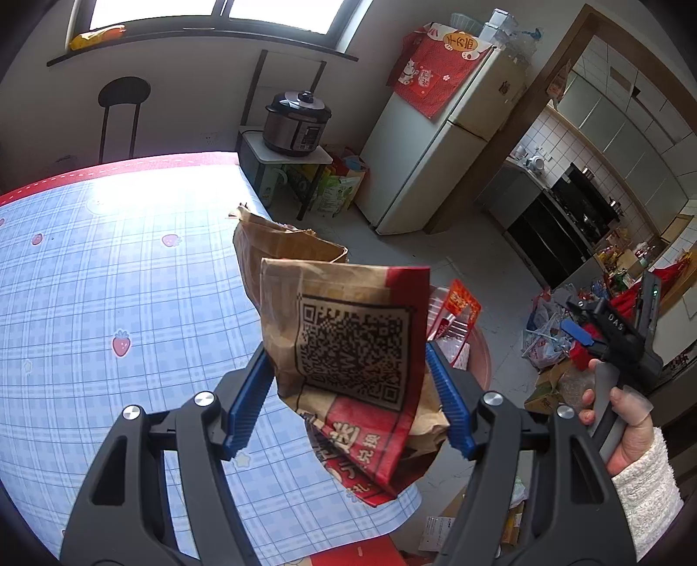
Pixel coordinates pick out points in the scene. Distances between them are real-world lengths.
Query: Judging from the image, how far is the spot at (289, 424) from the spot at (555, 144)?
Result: About 377.9 centimetres.
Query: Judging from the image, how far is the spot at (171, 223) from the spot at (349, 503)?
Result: About 40.7 centimetres.
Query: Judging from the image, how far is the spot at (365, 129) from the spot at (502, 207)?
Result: About 200.5 centimetres.
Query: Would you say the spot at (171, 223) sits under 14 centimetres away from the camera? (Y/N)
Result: N.
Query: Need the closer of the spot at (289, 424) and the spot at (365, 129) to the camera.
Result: The spot at (289, 424).
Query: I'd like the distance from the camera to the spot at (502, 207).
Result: About 268.9 centimetres.
